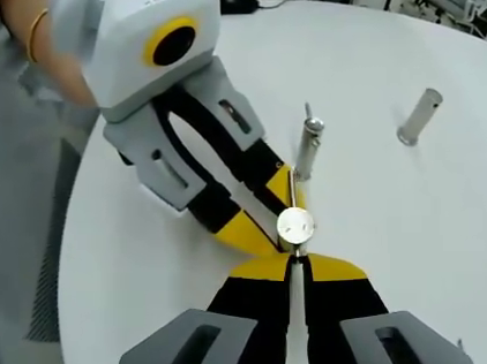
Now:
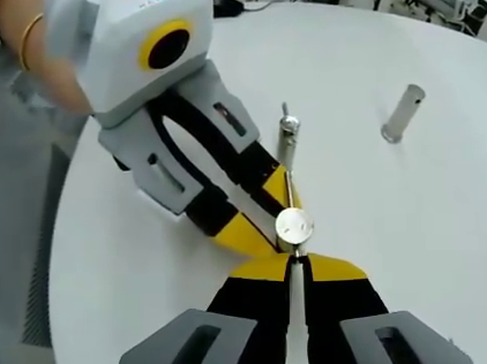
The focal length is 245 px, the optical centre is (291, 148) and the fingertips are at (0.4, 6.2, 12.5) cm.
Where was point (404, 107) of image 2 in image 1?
[421, 110]
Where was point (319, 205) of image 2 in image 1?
[330, 206]
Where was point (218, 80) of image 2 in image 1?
[225, 77]
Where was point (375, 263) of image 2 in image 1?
[380, 263]
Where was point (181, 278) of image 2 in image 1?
[185, 274]
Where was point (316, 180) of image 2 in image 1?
[333, 181]
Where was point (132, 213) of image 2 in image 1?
[138, 210]
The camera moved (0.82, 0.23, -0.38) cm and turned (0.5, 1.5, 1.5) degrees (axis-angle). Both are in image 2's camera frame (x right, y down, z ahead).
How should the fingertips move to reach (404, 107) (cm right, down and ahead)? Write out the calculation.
Match in image 1: (421, 110)
Lens distortion: too large to triangulate
Depth by eye ≈ 21.0 cm
Right of the camera ≈ 10.6 cm
Down from the camera ≈ -3.8 cm
From the fingertips = (right, down, depth) − fingertips = (10.6, -3.8, 21.0) − (0.4, 6.2, 12.5) = (10.2, -10.0, 8.5) cm
Is that point where the fingertips would close? no
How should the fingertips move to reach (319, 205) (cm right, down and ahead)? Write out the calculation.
Match in image 1: (330, 206)
Lens distortion: too large to triangulate
Depth by eye ≈ 19.4 cm
Right of the camera ≈ 2.2 cm
Down from the camera ≈ 4.7 cm
From the fingertips = (right, down, depth) − fingertips = (2.2, 4.7, 19.4) − (0.4, 6.2, 12.5) = (1.8, -1.5, 6.9) cm
Is that point where the fingertips would close? no
